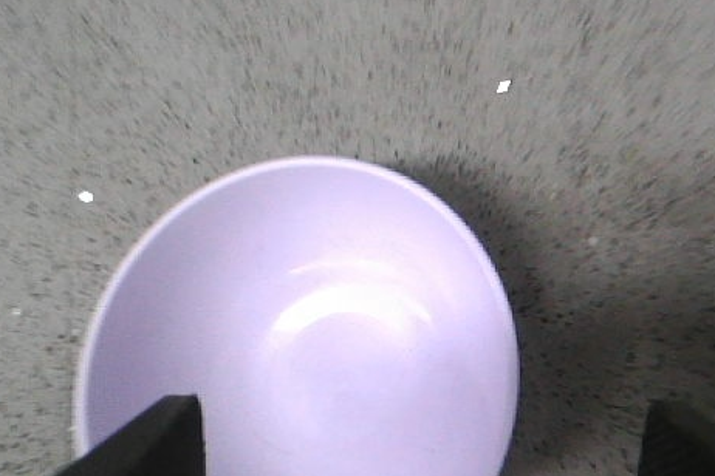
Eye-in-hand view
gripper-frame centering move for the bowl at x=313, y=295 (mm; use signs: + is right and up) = (-37, -32)
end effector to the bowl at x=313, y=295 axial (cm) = 14
